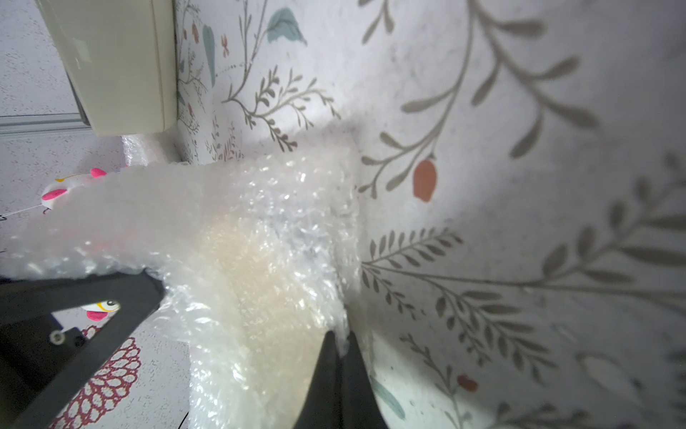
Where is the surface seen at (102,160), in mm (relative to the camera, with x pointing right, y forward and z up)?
(-694, 698, 135)

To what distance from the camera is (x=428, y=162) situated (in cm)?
6.4

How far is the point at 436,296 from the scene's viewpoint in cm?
7.5

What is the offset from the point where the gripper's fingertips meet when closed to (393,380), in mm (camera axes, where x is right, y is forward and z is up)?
(22, 9, -18)

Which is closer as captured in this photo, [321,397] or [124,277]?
[321,397]

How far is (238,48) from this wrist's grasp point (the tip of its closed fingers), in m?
0.141

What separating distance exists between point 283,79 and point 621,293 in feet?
0.380

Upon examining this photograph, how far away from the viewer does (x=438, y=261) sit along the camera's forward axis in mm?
71

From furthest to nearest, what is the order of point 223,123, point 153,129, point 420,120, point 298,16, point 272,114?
point 153,129, point 223,123, point 272,114, point 298,16, point 420,120

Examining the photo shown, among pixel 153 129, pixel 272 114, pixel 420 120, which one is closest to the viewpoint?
pixel 420 120

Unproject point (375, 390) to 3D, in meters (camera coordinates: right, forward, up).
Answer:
(0.017, 0.117, -0.082)

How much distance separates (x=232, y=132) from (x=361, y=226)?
0.395 ft

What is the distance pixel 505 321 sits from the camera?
0.061 meters

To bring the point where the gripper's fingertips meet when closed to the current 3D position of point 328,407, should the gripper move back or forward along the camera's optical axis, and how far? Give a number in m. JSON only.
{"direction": "back", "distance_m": 0.034}

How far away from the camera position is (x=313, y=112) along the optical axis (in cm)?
9.3

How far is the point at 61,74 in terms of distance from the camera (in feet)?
1.790

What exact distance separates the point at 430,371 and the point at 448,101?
0.083m

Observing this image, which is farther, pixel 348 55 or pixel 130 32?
pixel 130 32

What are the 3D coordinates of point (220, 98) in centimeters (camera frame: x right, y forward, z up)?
(-8.0, 15.9, 6.9)

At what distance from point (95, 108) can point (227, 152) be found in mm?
131

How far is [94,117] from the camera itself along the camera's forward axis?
0.208m

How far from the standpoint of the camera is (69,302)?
0.097m

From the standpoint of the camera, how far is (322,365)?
7.6 cm

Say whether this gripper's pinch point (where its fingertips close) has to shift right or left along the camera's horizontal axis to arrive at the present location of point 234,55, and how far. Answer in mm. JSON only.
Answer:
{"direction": "left", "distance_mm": 58}

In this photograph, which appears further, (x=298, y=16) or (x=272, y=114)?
(x=272, y=114)
